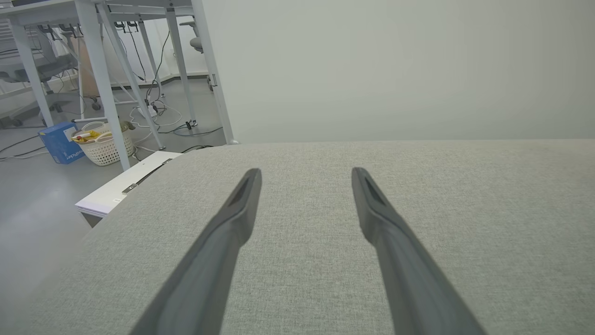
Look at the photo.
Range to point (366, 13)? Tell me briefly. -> Along the camera's viewing axis, point (366, 13) is 52.0 centimetres out.
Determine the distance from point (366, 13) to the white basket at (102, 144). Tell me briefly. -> The 3D distance between point (366, 13) and the white basket at (102, 144) comes to 134.9 centimetres.
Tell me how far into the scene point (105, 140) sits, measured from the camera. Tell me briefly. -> Seen from the camera, point (105, 140) lies at a depth of 114.4 centimetres.
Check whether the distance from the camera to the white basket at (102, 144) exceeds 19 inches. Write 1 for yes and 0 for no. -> 1
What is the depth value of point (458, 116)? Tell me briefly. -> In this image, the depth of point (458, 116) is roughly 61.0 centimetres.
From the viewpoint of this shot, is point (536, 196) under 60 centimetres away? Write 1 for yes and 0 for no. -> 1
